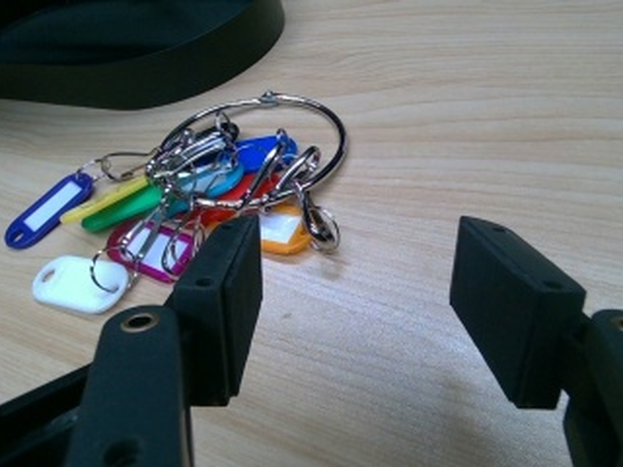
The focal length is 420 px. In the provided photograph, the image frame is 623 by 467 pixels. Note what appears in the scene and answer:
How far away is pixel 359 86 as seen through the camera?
0.221m

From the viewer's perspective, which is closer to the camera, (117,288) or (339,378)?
(339,378)

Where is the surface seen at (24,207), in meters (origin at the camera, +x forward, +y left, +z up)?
(0.215, 0.144, 0.013)

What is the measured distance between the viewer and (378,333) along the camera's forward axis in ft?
0.440

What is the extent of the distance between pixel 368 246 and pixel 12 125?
9.99 inches

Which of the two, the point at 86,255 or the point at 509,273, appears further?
the point at 86,255

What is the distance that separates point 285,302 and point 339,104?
4.50 inches

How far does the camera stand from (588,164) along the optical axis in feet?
0.519

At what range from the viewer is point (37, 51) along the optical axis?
0.343 m

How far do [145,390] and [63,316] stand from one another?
13.5cm

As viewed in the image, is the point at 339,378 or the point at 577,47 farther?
the point at 577,47

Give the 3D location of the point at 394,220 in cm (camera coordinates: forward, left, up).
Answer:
(16.1, -3.2, 0.5)

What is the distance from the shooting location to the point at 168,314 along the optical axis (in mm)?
70

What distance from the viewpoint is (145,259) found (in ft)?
0.553

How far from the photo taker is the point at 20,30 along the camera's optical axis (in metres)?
0.381

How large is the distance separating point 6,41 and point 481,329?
45.3 centimetres

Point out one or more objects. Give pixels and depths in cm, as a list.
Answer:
- wooden table [542, 117]: 17.9 cm

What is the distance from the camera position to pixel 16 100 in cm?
29.6
